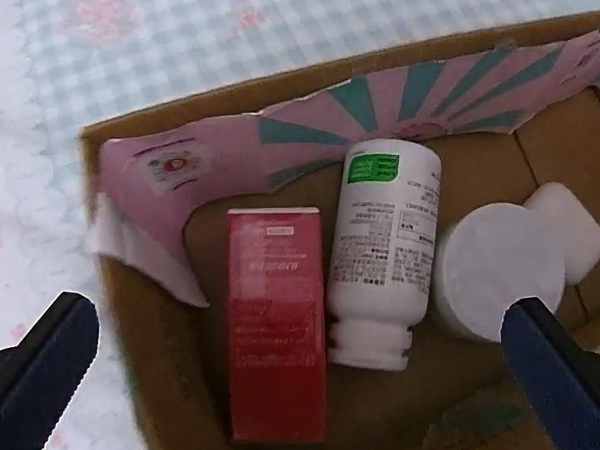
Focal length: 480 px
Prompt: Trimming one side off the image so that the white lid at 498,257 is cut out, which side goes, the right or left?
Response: right

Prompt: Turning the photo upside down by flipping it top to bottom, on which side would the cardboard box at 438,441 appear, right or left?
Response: right

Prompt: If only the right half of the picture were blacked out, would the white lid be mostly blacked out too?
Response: yes

